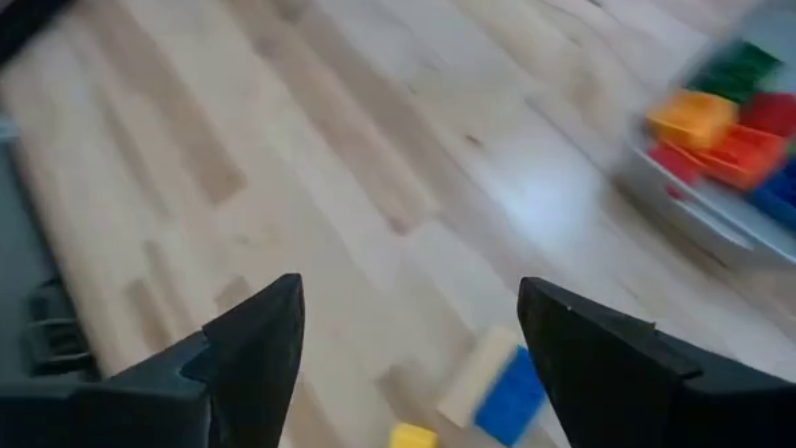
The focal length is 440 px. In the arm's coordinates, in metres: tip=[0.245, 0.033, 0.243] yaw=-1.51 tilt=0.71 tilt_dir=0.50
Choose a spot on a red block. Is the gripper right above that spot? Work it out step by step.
Red block: at (767, 115)
Going straight down, the gripper lands at: (498, 326)
Gap right in the picture ~ 0.188 m
Gap up in the picture ~ 0.138 m
Picture right, in the arm's axes = (cos(yaw), sin(yaw)) = (cos(-1.51), sin(-1.51)) = (0.061, -0.998)
Picture up, in the arm's axes = (-sin(yaw), cos(yaw)) = (0.998, 0.061)
Move = gap right * picture right + gap up * picture up = 0.188 * (0.061, -0.998) + 0.138 * (0.998, 0.061) = (0.149, -0.179) m
Goal = tip + move = (0.245, 0.033) + (0.149, -0.179) = (0.394, -0.146) m
Length of the move = sqrt(0.149**2 + (-0.179)**2) = 0.233 m
Lined up (within 0.02 m)? 0.233 >= 0.02, so no
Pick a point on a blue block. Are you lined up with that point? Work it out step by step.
Blue block: at (506, 415)
Going straight down, the gripper lands at: (498, 326)
Gap right in the picture ~ 0.002 m
Gap up in the picture ~ -0.061 m
Picture right, in the arm's axes = (cos(yaw), sin(yaw)) = (cos(-1.51), sin(-1.51)) = (0.061, -0.998)
Picture up, in the arm's axes = (-sin(yaw), cos(yaw)) = (0.998, 0.061)
Move = gap right * picture right + gap up * picture up = 0.002 * (0.061, -0.998) + (-0.061) * (0.998, 0.061) = (-0.061, -0.006) m
Goal = tip + move = (0.245, 0.033) + (-0.061, -0.006) = (0.184, 0.027) m
Length of the move = sqrt((-0.061)**2 + (-0.006)**2) = 0.061 m
Lined up (within 0.02 m)? 0.061 >= 0.02, so no
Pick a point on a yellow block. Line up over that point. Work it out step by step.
Yellow block: at (414, 439)
Going straight down, the gripper lands at: (498, 326)
Gap right in the picture ~ -0.063 m
Gap up in the picture ~ -0.080 m
Picture right, in the arm's axes = (cos(yaw), sin(yaw)) = (cos(-1.51), sin(-1.51)) = (0.061, -0.998)
Picture up, in the arm's axes = (-sin(yaw), cos(yaw)) = (0.998, 0.061)
Move = gap right * picture right + gap up * picture up = -0.063 * (0.061, -0.998) + (-0.080) * (0.998, 0.061) = (-0.084, 0.058) m
Goal = tip + move = (0.245, 0.033) + (-0.084, 0.058) = (0.161, 0.091) m
Length of the move = sqrt((-0.084)**2 + 0.058**2) = 0.102 m
Lined up before the move (within 0.02 m)? 0.102 >= 0.02, so no
